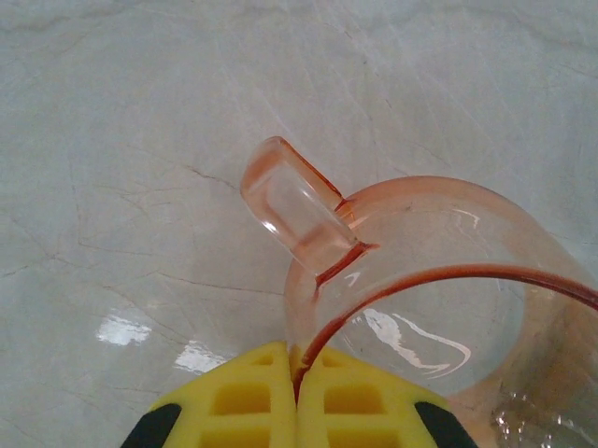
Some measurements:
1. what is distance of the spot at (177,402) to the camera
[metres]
0.063 metres
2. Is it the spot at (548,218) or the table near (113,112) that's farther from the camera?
the spot at (548,218)
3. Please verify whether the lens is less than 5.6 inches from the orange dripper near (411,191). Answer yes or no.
no
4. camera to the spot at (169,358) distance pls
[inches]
7.3 inches
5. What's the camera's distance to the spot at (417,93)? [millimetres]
189 millimetres
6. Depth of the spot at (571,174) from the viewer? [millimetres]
205 millimetres
